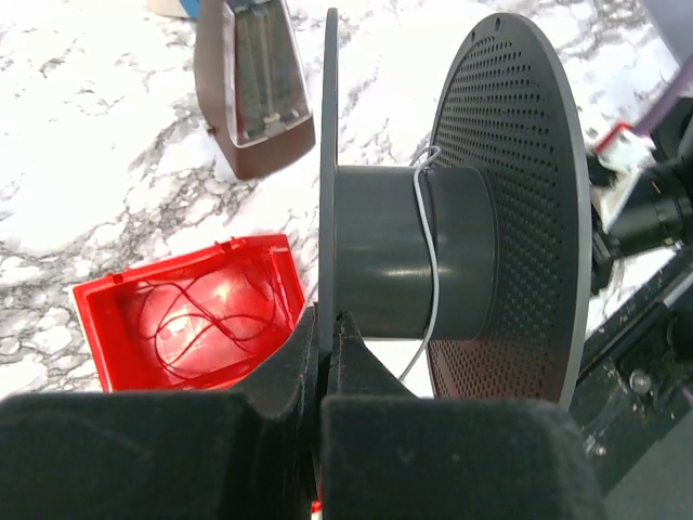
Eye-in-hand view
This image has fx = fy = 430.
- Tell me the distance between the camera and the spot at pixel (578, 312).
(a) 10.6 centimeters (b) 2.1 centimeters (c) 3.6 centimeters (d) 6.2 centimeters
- (a) 10.6 centimeters
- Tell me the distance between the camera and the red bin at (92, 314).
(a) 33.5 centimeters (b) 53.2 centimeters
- (a) 33.5 centimeters
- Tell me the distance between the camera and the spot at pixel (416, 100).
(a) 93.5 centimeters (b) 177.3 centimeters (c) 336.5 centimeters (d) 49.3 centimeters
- (d) 49.3 centimeters
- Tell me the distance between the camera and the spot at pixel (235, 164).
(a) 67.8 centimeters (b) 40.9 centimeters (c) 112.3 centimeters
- (b) 40.9 centimeters
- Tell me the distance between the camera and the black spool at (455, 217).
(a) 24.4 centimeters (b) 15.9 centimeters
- (b) 15.9 centimeters
